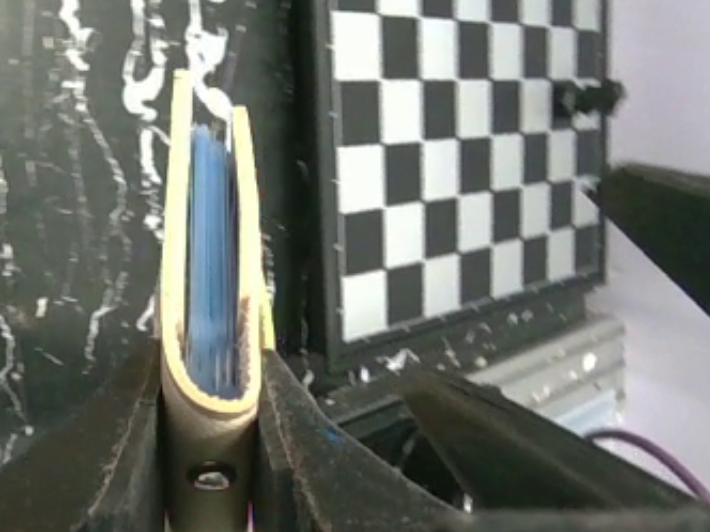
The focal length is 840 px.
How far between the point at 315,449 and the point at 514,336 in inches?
22.64

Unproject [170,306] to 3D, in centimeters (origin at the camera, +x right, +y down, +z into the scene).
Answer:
(-2.6, 0.6, 11.6)

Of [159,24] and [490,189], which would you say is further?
[490,189]

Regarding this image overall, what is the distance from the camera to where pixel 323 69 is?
0.441 meters

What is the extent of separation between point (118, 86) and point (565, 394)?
476mm

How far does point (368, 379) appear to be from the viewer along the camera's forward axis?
523 mm

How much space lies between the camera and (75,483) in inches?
3.20

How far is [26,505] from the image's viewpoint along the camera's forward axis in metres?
0.074

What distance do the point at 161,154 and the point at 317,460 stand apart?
32.1 centimetres

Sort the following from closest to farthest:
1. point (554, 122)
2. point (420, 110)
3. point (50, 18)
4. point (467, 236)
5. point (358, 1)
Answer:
point (50, 18) → point (358, 1) → point (420, 110) → point (467, 236) → point (554, 122)

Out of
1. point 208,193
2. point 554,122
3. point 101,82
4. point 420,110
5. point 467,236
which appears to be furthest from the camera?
point 554,122

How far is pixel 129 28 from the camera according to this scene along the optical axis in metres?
0.373

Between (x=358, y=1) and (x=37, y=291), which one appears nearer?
(x=37, y=291)

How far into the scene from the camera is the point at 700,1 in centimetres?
66.2

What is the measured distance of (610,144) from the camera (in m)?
0.714

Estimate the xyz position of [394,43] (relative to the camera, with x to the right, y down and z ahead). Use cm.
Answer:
(2.1, -12.5, 48.1)

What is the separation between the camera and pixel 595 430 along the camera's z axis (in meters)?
0.755

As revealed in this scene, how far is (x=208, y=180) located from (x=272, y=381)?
36mm

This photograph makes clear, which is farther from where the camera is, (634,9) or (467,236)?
(634,9)

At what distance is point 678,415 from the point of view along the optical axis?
2.445 feet

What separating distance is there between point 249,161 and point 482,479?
0.075m

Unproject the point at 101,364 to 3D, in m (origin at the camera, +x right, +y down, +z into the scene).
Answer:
(-0.117, 0.046, 0.377)

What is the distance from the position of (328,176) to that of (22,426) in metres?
0.202
